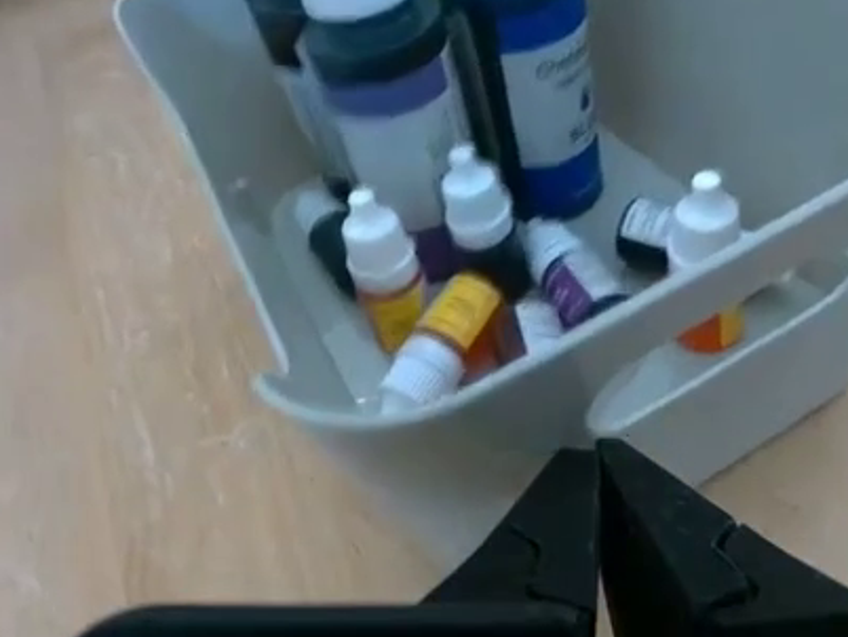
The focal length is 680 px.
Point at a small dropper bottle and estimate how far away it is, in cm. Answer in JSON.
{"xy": [479, 220], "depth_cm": 17.5}
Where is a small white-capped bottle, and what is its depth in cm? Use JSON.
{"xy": [382, 256], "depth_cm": 16.9}
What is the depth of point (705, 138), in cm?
20.7
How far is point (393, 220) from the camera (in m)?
0.17
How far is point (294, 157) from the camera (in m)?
0.24
